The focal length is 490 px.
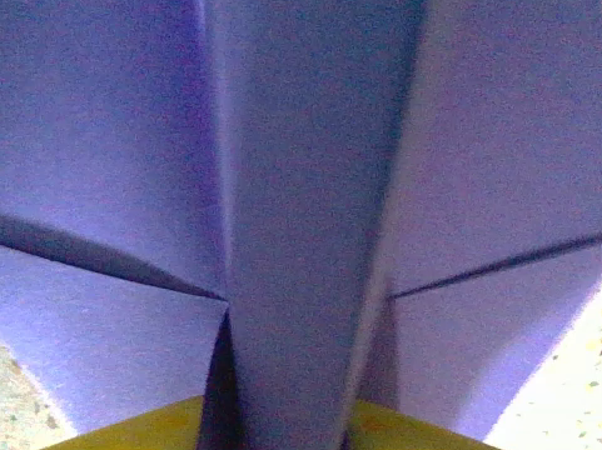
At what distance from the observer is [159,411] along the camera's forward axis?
79mm

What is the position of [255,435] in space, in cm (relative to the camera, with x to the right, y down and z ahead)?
(-0.7, 3.5, 7.9)

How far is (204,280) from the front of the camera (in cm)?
8.3

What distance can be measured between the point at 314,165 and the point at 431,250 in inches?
1.10

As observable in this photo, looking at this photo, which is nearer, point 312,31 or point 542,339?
point 312,31

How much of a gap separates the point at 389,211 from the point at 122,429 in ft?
0.177

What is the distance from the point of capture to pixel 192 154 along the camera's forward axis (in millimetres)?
78

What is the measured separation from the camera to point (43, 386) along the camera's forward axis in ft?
0.282

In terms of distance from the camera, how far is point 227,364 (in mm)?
79

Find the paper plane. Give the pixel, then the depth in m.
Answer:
(278, 194), 0.070 m

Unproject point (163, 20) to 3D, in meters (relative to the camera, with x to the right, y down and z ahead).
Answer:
(-0.021, -0.031, 0.074)

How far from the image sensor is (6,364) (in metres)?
0.085

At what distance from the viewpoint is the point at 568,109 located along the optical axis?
0.082 m

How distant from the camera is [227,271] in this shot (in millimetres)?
81

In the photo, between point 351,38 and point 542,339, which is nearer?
point 351,38

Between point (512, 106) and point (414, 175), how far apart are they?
1.9 cm

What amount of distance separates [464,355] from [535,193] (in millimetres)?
31
